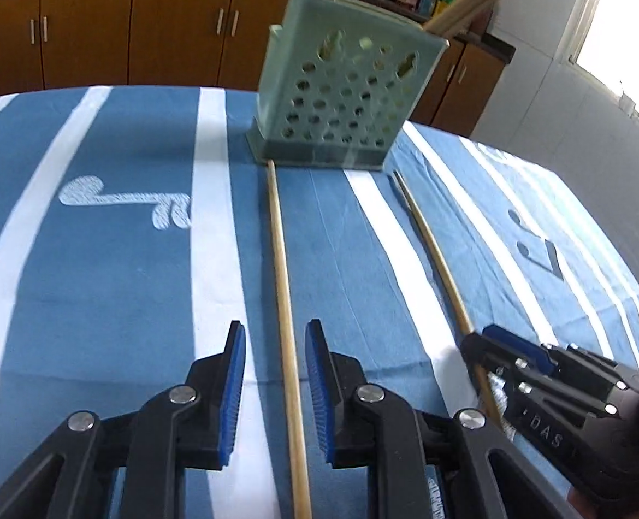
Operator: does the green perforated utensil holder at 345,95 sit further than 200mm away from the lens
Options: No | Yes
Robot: Yes
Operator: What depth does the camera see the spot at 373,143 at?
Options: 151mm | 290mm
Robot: 290mm
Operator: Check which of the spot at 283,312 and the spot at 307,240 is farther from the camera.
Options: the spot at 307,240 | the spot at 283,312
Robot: the spot at 307,240
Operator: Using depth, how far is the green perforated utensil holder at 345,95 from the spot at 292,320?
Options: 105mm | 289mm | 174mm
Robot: 174mm
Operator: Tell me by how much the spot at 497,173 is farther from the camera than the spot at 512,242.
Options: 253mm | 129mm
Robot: 129mm
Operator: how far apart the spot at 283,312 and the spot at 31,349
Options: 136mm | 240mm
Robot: 136mm
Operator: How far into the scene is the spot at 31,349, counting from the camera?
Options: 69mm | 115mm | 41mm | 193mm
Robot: 115mm
